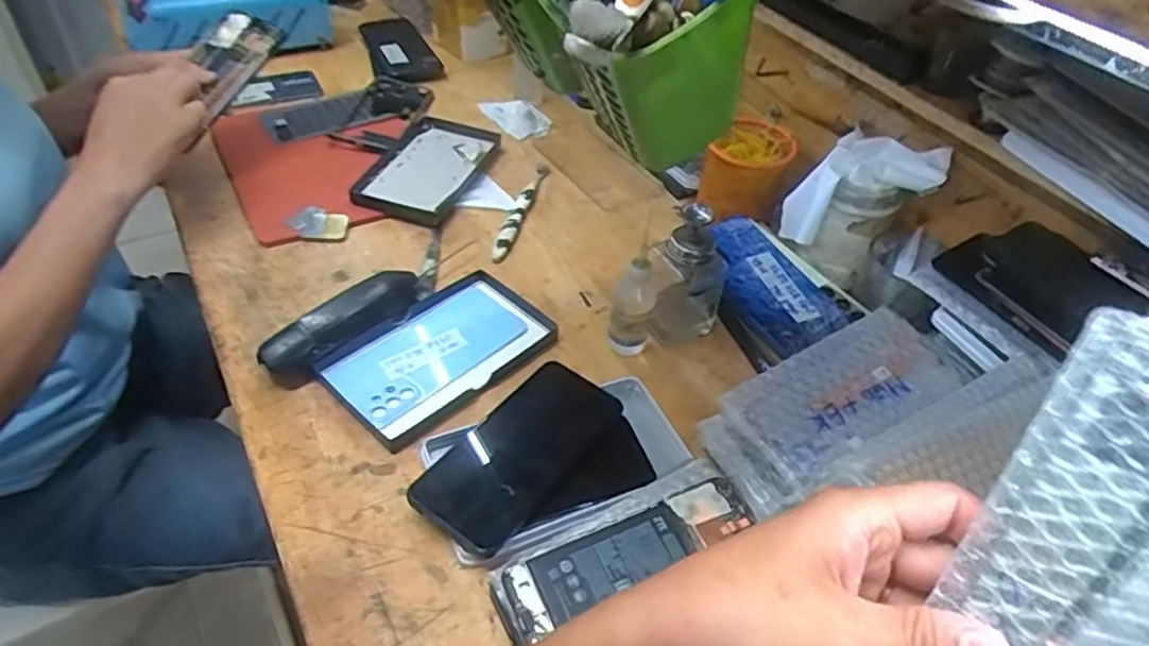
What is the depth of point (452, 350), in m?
0.571
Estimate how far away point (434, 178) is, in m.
0.758
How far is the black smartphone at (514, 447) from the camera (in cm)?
50.3
